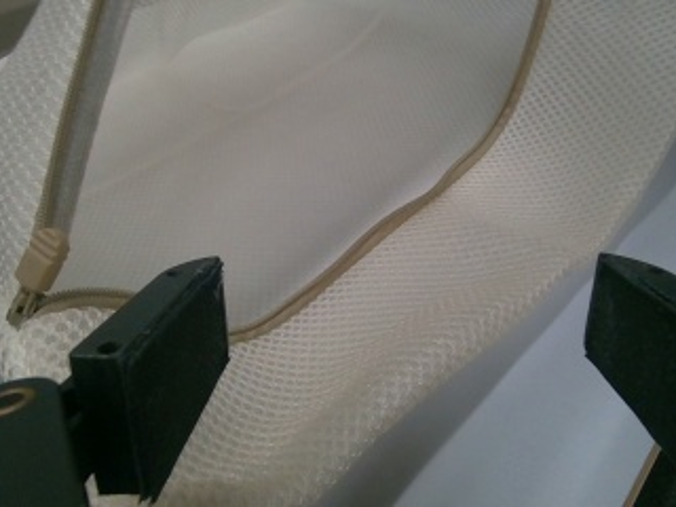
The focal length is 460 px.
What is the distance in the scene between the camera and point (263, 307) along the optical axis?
0.190 m

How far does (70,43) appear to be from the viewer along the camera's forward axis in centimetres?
14.0

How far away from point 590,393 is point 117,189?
0.817ft

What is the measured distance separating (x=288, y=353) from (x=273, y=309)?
0.023 metres

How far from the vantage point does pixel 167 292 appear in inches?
3.30

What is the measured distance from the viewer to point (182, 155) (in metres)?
0.276

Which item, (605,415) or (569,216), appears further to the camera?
(569,216)

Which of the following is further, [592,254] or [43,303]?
[592,254]

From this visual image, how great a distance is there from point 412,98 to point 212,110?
134 millimetres

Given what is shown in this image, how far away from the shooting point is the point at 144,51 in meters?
0.396

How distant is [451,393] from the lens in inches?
6.20

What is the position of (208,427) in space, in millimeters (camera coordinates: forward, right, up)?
(158, -44, -59)

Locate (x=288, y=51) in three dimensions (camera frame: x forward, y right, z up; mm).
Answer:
(365, -39, 160)

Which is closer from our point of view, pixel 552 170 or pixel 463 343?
pixel 463 343

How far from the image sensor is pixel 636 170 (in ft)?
0.657

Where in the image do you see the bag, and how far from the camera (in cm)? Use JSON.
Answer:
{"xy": [355, 159], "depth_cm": 25.5}

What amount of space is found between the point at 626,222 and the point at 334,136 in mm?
161

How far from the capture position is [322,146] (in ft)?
0.877
